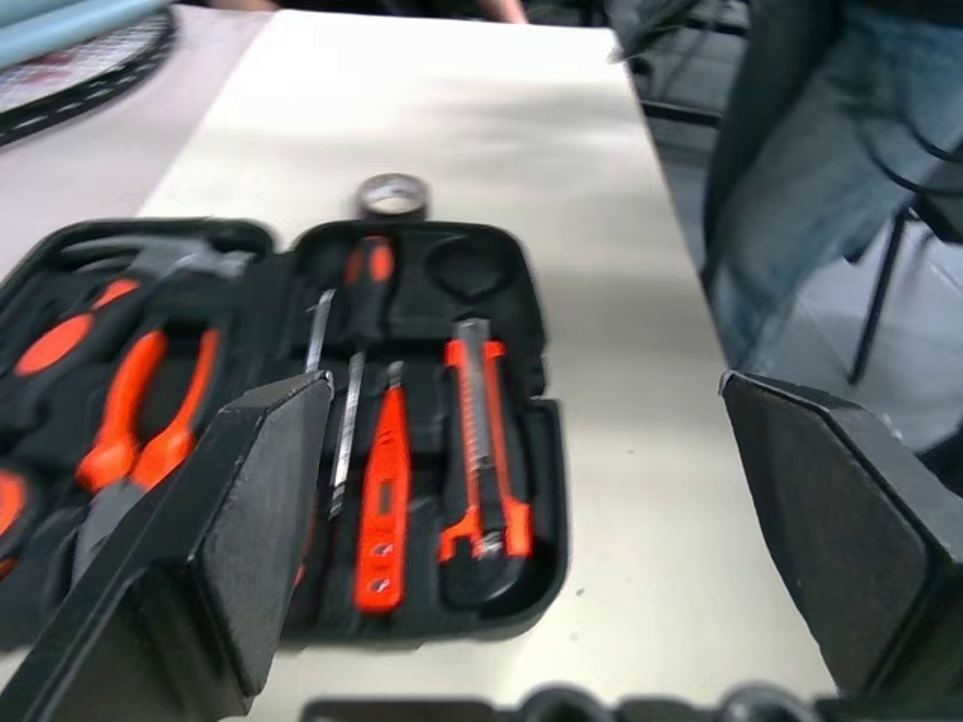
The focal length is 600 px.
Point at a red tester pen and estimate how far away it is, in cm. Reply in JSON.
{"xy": [379, 497], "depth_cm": 25.0}
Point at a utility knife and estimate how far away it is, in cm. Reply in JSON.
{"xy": [483, 453], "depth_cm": 26.8}
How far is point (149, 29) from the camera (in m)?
0.593
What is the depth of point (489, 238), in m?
0.371
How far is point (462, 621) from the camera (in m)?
0.217
